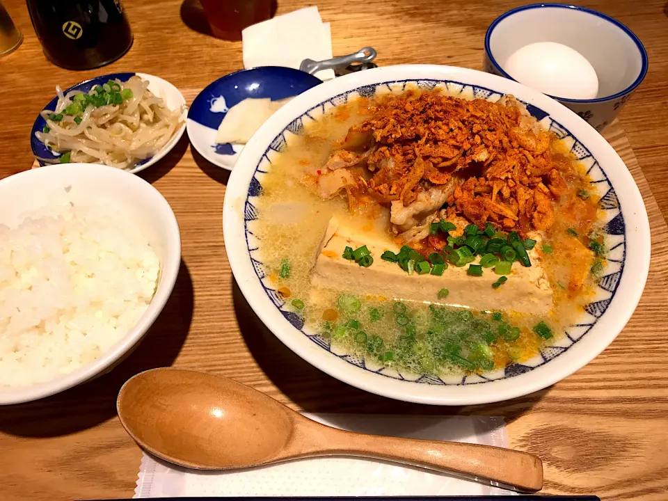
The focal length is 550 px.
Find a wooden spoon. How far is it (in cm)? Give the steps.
Location: (283, 434)
Edges: (116, 403), (541, 476)
Span in the image = √((541 - 116)² + (476 - 403)²) = 431 px
Real span ≈ 18.7 cm
Distance from the camera = focal length · real span / span in the image = 550 · 18.7 / 431 = 23.9 cm
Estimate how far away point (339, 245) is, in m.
0.26
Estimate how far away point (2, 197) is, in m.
0.29
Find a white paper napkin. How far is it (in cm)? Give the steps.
Location: (289, 41)
Edges: (243, 44), (331, 37)
Span in the image = √((331 - 243)² + (44 - 37)²) = 88 px
Real span ≈ 6.8 cm
Distance from the camera = focal length · real span / span in the image = 550 · 6.8 / 88 = 42.5 cm
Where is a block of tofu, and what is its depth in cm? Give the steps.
Location: (424, 287)
Edges: (316, 258), (550, 298)
Span in the image = √((550 - 316)² + (298 - 258)²) = 237 px
Real span ≈ 11.1 cm
Distance from the camera = focal length · real span / span in the image = 550 · 11.1 / 237 = 25.8 cm
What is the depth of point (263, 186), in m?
0.29
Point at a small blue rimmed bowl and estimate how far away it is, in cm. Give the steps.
Location: (88, 85)
Edges: (30, 136), (184, 100)
Span in the image = √((184 - 30)² + (136 - 100)²) = 158 px
Real span ≈ 11.2 cm
Distance from the camera = focal length · real span / span in the image = 550 · 11.2 / 158 = 39.0 cm
